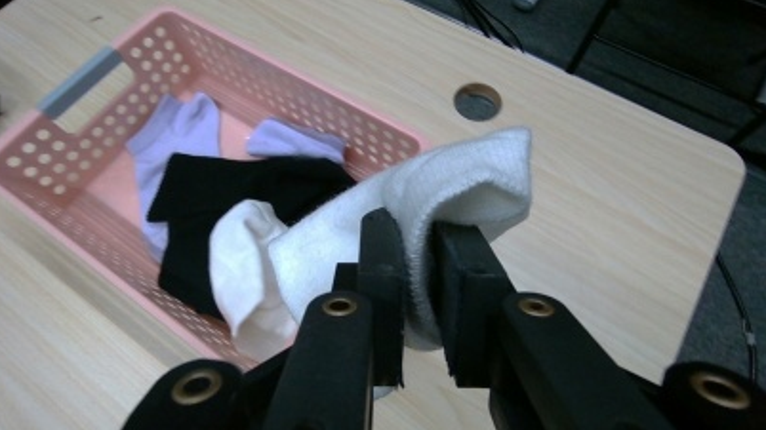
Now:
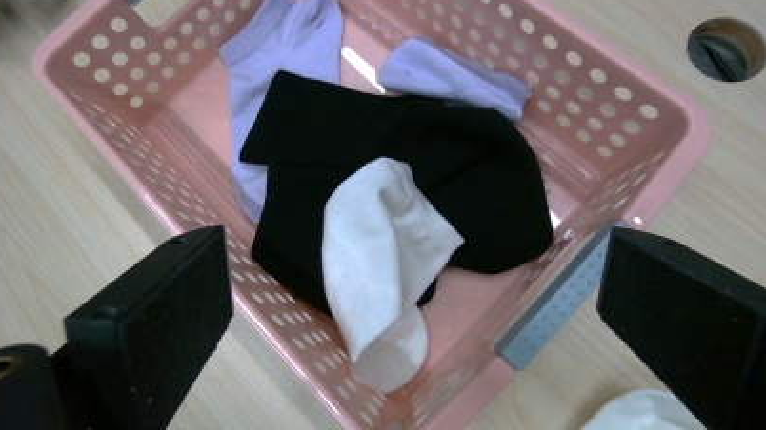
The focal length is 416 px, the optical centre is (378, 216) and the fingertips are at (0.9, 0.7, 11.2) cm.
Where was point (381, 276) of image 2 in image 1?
[249, 276]
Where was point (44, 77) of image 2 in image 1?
out of view
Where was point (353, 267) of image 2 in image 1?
[231, 275]
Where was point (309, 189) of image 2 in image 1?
[198, 230]
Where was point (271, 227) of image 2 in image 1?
[173, 262]
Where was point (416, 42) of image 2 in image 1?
[269, 122]
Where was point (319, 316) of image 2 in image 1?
[215, 322]
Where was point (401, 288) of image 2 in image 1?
[263, 281]
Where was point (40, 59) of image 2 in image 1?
out of view
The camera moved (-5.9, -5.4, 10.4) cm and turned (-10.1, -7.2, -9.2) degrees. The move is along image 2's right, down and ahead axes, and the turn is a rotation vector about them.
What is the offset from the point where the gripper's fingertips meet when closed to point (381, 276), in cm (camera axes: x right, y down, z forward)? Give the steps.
In image 1: (249, 276)
Lens distortion: small
Without the rotation = (249, 276) rotated by (10.1, 7.2, 9.2) degrees = (303, 185)
Parallax in y = 185 - 276 = -91 px
Pixels from centre = 185 - 216 = -31 px
Depth = (focal length * move down - pixels from centre * move ahead) / parallax = (416 * (-5.4) - (-31) * 10.4) / (-91) = (-2246.4 - (-322.4)) / (-91) = -1924 / (-91) = 21.1 cm
Right of the camera = (x - centre x) * depth / focal length = (381 - 378) * 21.1 / 416 = 0.2 cm
Down from the camera = (y - centre y) * depth / focal length = (276 - 216) * 21.1 / 416 = 3.0 cm
From the fingertips = (right, down, depth) - fingertips = (0.2, 3.0, 21.1) - (0.9, 0.7, 11.2) = (-0.7, 2.3, 9.9) cm
Between the fingers? no
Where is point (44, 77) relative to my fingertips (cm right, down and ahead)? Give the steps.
In image 1: out of view, so can't triangulate
Estimated depth ~ 22.5 cm
Right of the camera ~ -18.3 cm
Down from the camera ~ -7.6 cm
From the fingertips = (right, down, depth) - fingertips = (-18.3, -7.6, 22.5) - (0.9, 0.7, 11.2) = (-19.2, -8.3, 11.3) cm
Between the fingers? no
